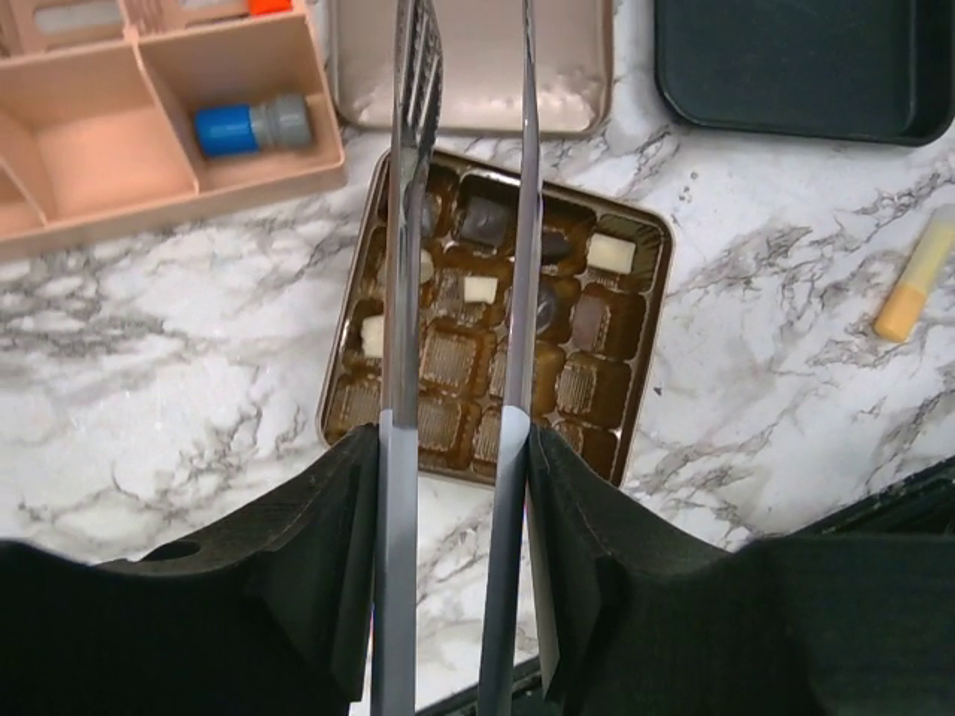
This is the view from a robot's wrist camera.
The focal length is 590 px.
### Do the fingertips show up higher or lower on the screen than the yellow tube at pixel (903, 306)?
lower

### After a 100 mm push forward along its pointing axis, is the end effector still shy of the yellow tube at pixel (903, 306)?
yes

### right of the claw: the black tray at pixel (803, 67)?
yes

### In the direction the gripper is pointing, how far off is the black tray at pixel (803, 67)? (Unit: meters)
0.367

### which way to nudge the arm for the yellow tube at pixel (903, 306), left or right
right

